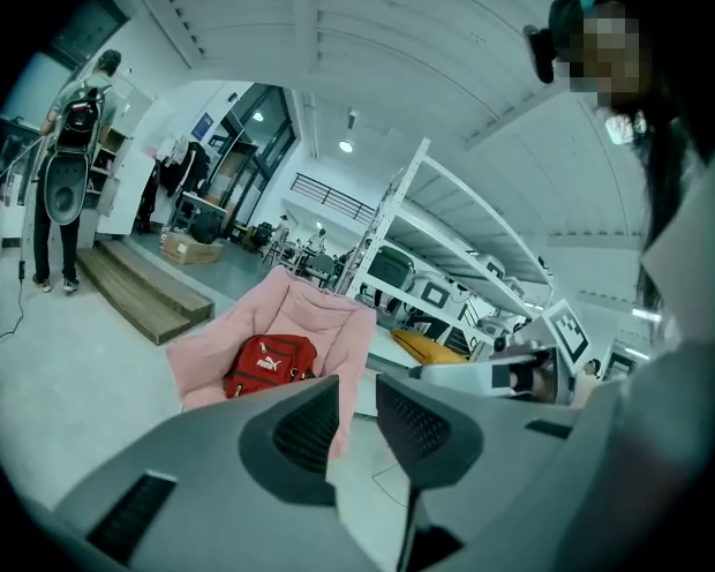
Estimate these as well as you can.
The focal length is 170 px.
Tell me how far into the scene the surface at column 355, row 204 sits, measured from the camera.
Somewhere near 605.9 centimetres.
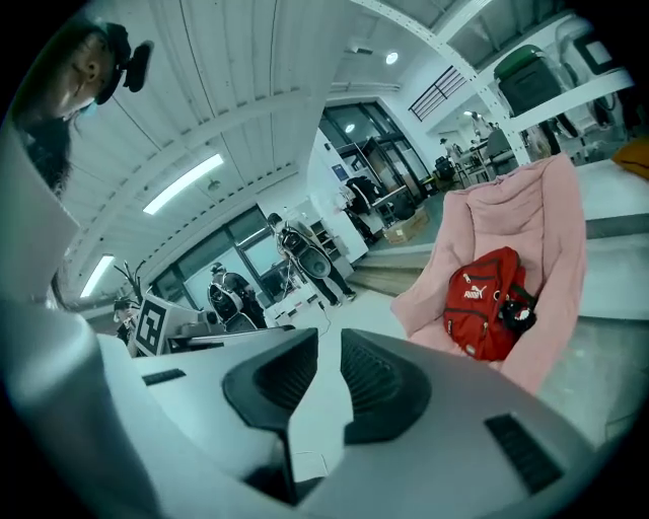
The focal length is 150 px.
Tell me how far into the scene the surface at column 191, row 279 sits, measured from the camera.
Somewhere near 290.6 centimetres.
